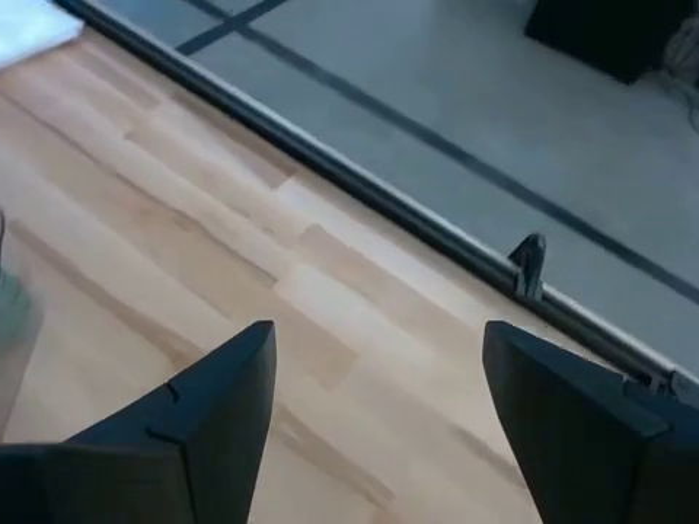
> Estimate the camera's range to the spot at pixel [364, 367]. I need it in millimeters. Number only.
402
> Measured from the camera, is the spot at pixel [437, 165] farther than the spot at pixel [169, 307]? True or false?
true
> The spot at pixel [650, 54] is how far from the camera? I need it in millimeters. Number only.
2208
> What's the distance from my viewpoint to the spot at pixel [650, 159]? I need it in millimeters. Number only.
2070
> What's the z-distance of the spot at pixel [194, 373] from the camera? I need it in millimeters. Number only.
77
> Length of the straight line joining the spot at pixel [650, 159] and the spot at pixel [437, 165]? I need it in millimeters. Number only.
1027
